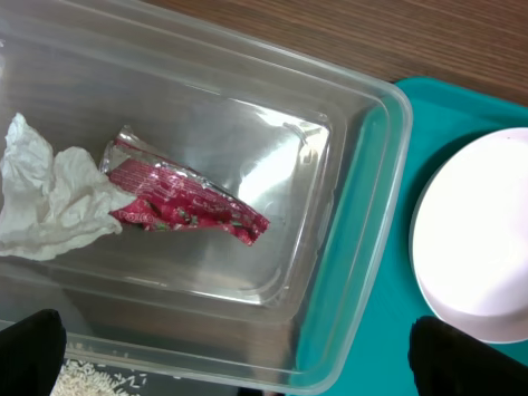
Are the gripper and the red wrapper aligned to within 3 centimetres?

No

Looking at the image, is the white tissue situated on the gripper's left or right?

left

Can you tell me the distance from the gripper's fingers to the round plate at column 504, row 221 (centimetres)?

32.6

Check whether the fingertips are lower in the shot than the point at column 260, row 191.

Yes

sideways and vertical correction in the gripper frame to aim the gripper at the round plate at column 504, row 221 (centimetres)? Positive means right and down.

[23.5, 8.4]

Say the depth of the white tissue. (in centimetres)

23.8

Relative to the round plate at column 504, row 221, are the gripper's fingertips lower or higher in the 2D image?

Lower

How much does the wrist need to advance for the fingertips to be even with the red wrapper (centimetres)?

16.2

